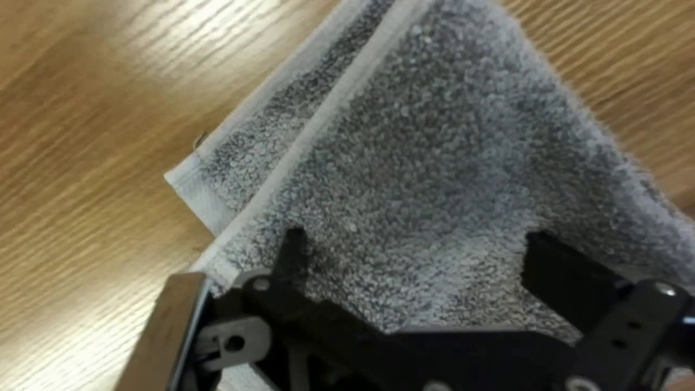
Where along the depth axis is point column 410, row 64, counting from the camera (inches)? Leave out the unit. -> 5.4
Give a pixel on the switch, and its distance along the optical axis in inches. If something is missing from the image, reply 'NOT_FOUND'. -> NOT_FOUND
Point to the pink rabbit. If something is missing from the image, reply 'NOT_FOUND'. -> NOT_FOUND
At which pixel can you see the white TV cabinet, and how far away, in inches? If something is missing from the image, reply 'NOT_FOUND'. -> NOT_FOUND
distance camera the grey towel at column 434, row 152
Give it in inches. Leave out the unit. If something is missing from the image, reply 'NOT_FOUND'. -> 5.7
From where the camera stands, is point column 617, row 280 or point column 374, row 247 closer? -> point column 617, row 280
